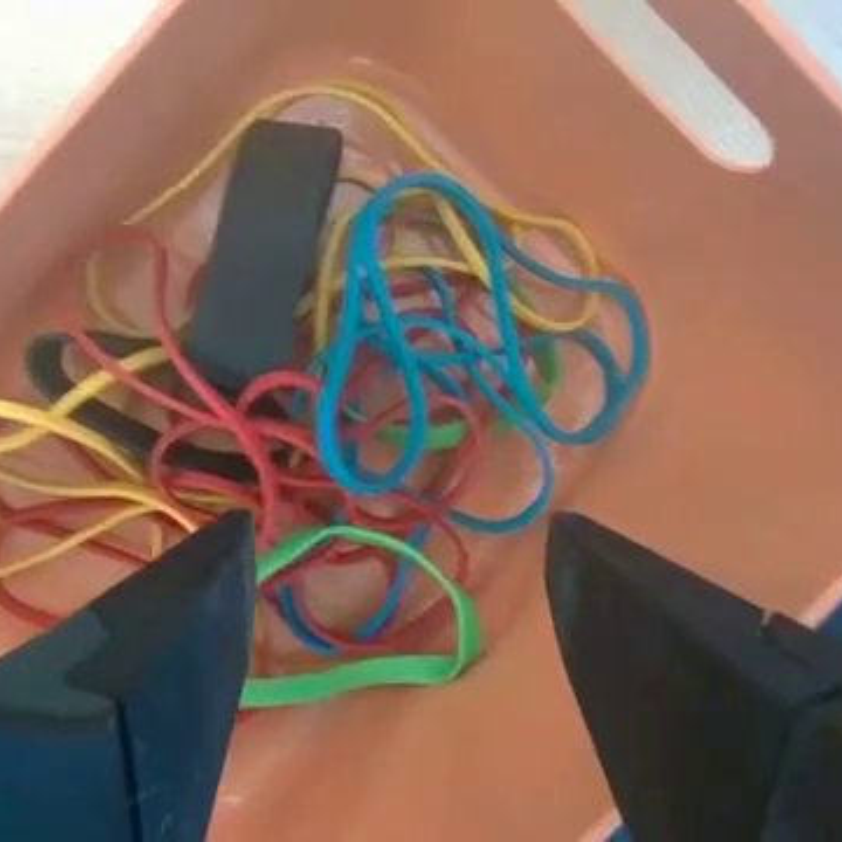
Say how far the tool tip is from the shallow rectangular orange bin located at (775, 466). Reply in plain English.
approx 7.8 cm
